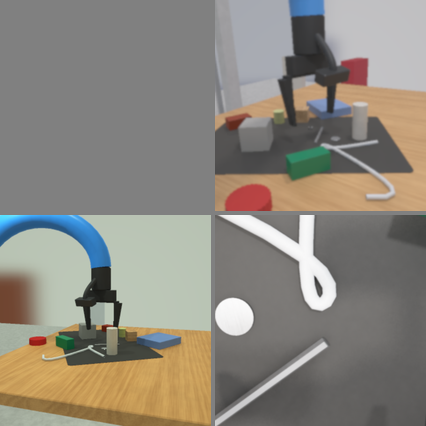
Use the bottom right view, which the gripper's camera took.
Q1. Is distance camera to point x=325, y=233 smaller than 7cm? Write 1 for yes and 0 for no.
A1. 0

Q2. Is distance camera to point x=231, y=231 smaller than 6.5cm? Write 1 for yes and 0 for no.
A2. 0

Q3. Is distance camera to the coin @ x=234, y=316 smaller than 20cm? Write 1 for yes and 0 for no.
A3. 1

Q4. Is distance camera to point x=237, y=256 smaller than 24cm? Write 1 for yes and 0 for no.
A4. 1

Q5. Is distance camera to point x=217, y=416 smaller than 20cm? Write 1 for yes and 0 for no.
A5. 1

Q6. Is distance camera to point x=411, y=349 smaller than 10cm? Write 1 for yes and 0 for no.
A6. 0

